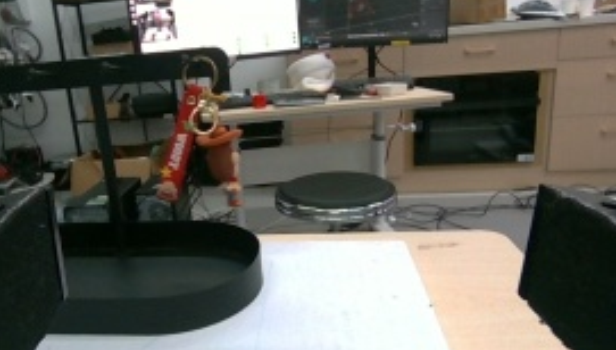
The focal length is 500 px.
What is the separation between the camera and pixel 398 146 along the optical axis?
2656 millimetres

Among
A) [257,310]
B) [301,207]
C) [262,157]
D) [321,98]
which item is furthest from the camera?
[262,157]

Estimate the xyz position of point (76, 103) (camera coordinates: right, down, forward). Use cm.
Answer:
(-155.2, -48.2, 313.6)

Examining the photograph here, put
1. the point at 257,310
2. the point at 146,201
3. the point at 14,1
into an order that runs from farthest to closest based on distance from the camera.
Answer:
the point at 14,1, the point at 146,201, the point at 257,310

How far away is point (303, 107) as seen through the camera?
1534mm

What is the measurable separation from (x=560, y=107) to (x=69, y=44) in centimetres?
291.3

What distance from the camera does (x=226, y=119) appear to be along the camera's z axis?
1.486 m

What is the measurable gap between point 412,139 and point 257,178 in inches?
39.72

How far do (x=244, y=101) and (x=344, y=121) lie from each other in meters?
0.750

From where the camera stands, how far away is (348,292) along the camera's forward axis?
39.9 cm

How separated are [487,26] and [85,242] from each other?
2405 mm

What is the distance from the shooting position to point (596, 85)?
254.0 cm

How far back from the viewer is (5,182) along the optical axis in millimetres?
2616

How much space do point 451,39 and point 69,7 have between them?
2.364m

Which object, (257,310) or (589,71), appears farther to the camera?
(589,71)

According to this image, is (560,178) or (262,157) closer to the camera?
(262,157)

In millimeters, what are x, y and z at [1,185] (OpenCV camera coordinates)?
(-1733, 57, 2577)

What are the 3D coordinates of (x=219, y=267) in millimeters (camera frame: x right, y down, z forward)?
(-82, 84, 445)

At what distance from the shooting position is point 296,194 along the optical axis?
1282mm

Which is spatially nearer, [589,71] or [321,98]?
[321,98]

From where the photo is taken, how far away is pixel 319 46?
191.8 cm

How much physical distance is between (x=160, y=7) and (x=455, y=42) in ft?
4.850

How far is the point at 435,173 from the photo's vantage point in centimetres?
269.9
